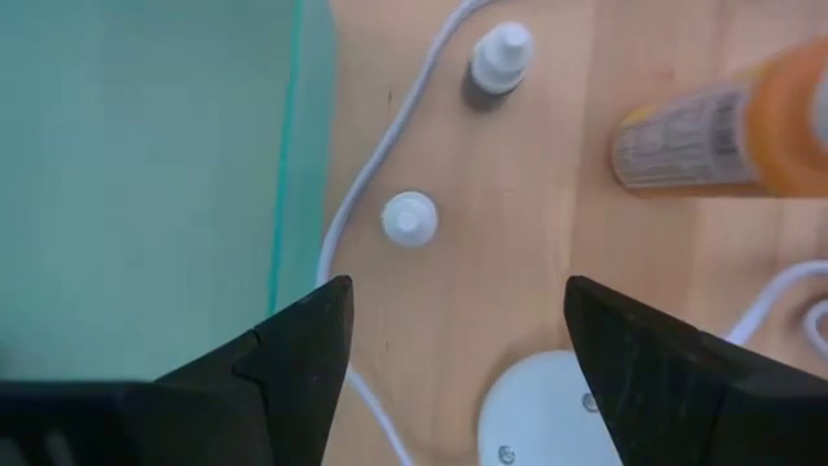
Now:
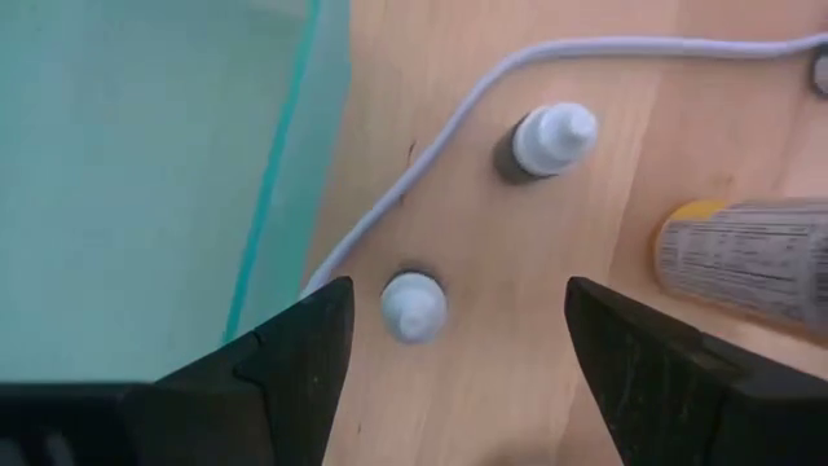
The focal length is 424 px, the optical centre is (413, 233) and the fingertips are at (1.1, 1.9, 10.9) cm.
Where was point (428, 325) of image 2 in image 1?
[424, 229]
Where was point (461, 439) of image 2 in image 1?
[471, 346]
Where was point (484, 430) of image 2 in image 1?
[492, 335]
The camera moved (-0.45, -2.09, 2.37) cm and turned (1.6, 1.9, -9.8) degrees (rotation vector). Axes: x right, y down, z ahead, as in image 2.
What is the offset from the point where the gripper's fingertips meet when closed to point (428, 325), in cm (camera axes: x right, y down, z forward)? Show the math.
In image 1: (424, 229)
Lens distortion: small
Without the rotation = (424, 229) rotated by (-1.6, -1.9, 9.8) degrees = (410, 242)
Parallax in y = 242 - 325 = -83 px
Pixels from centre = 242 - 233 = 9 px
Depth = (focal length * move down - pixels from centre * move ahead) / parallax = (424 * (-2.09) - 9 * 2.37) / (-83) = (-886.16 - 21.33) / (-83) = -907.49 / (-83) = 10.9 cm
Right of the camera = (x - centre x) * depth / focal length = (428 - 413) * 10.9 / 424 = 0.4 cm
Down from the camera = (y - centre y) * depth / focal length = (325 - 233) * 10.9 / 424 = 2.4 cm
Offset = (right, down, depth) - fingertips = (0.4, 2.4, 10.9) - (1.1, 1.9, 10.9) = (-0.7, 0.5, 0.0) cm
Between the fingers? yes
